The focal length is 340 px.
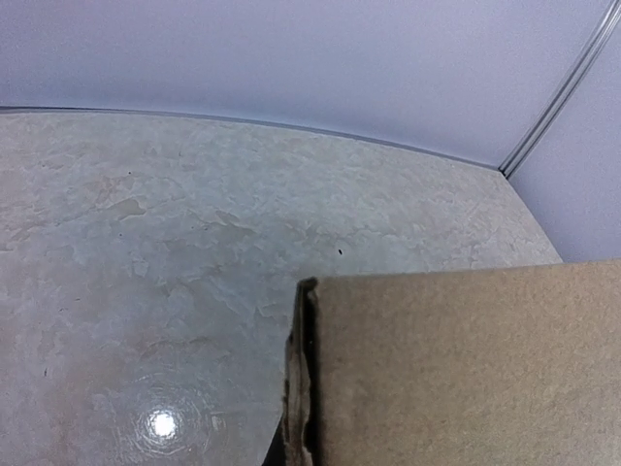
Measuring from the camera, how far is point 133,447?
0.194 metres

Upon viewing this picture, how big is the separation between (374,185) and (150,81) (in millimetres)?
374

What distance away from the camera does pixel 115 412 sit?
205mm

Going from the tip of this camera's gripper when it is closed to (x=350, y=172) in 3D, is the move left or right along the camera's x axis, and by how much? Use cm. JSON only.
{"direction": "right", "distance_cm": 5.8}

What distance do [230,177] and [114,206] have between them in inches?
5.76

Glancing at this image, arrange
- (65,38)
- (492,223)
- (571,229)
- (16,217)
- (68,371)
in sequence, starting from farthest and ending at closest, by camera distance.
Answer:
1. (571,229)
2. (492,223)
3. (65,38)
4. (16,217)
5. (68,371)

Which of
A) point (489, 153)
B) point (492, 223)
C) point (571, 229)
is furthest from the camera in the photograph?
point (489, 153)

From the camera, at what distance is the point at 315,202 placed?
435mm

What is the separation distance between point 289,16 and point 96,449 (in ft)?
1.759

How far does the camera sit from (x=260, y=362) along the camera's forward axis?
0.906ft

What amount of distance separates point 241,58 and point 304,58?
96 mm

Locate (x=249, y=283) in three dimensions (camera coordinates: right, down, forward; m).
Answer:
(-0.059, 0.048, 0.324)

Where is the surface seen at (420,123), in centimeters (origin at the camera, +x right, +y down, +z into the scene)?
(21.6, -21.7, 63.2)

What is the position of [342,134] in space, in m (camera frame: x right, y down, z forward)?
(0.055, -0.180, 0.603)

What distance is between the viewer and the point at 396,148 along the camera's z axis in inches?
25.41

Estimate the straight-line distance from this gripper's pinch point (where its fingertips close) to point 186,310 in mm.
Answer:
221

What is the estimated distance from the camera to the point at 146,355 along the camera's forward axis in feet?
0.800

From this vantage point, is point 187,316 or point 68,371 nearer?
point 68,371

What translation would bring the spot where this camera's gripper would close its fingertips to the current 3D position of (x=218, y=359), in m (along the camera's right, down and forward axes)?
(-0.078, 0.054, 0.171)

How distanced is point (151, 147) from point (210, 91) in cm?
14.3

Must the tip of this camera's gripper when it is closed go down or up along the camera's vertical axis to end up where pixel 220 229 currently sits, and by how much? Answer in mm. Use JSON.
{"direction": "up", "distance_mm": 55}

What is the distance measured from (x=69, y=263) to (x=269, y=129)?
349 millimetres

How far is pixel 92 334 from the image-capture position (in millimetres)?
236

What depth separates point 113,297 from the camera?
26.4 cm

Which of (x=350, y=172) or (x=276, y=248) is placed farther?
(x=350, y=172)

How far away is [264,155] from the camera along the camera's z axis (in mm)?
464

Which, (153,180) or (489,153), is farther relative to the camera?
(489,153)
